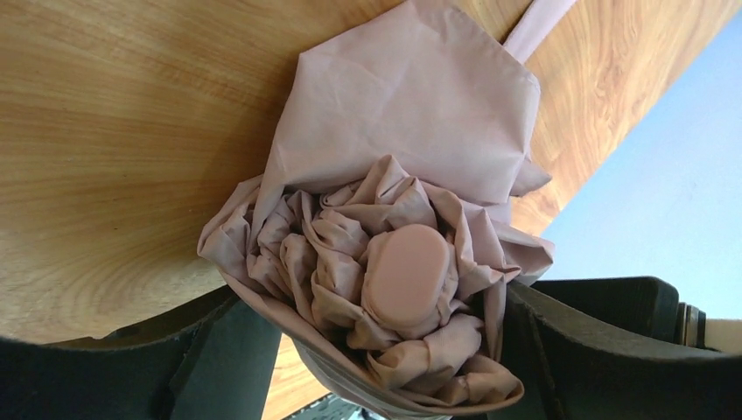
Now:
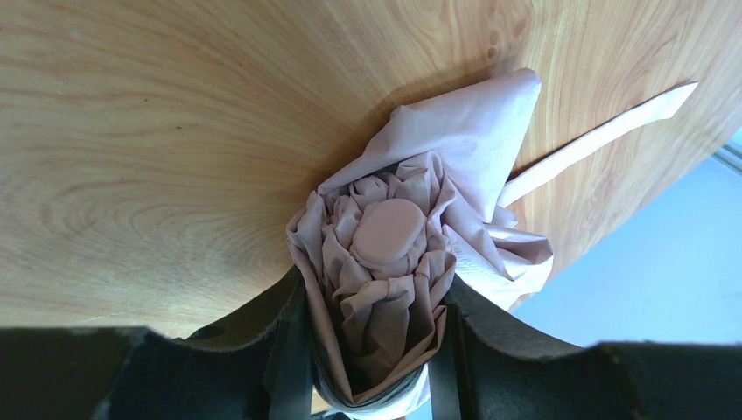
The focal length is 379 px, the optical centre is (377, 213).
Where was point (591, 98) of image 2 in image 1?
out of view
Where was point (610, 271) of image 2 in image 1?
[646, 162]
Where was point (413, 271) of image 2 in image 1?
moved
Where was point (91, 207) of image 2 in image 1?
out of view
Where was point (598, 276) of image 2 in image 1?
[634, 171]
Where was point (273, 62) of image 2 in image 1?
out of view
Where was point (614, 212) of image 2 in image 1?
[635, 98]
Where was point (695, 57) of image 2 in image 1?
out of view
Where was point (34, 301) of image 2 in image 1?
out of view
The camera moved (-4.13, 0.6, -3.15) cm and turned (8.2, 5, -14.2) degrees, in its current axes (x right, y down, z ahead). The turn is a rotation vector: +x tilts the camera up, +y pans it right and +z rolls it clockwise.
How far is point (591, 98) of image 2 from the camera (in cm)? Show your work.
Same point in image 1: out of view, so can't triangulate
Depth ≈ 19.2 cm
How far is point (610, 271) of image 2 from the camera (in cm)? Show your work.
Same point in image 1: (646, 162)
Lens distortion: small
Without the rotation = (646, 162) rotated by (-8.2, -5, 14.2) degrees = (598, 277)
Parallax in x = 598 - 610 = -12 px
Pixels from centre = 598 - 377 = 221 px
Depth = (focal length · move right - pixels from centre · move ahead) / parallax = (379 · (-4.13) - 221 · (-3.15)) / (-12) = (-1565.27 - (-696.15)) / (-12) = -869.12 / (-12) = 72.4 cm
